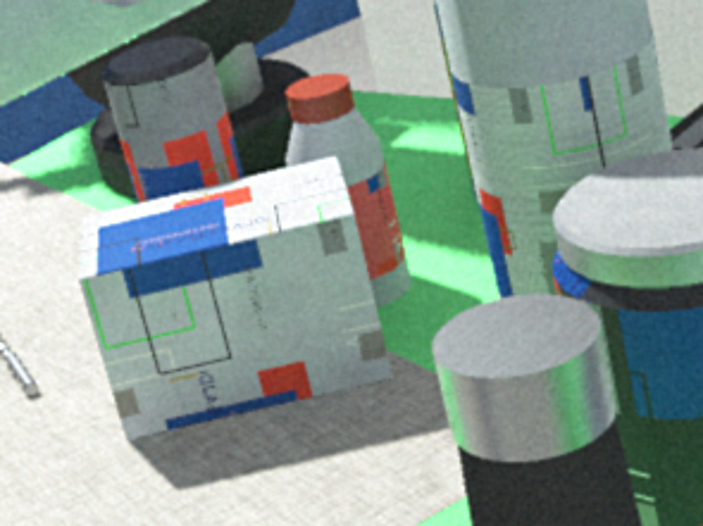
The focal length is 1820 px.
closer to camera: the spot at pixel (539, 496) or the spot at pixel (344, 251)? the spot at pixel (539, 496)
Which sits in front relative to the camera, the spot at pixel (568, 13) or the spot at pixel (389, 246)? the spot at pixel (568, 13)
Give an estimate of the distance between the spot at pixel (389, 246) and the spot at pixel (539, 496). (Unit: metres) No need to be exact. 0.54 meters
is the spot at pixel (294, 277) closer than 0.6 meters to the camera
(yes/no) no
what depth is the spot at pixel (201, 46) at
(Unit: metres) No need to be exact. 0.86 meters
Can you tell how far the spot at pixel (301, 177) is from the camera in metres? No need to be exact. 0.82 meters
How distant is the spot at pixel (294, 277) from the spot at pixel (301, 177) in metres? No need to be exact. 0.06 meters
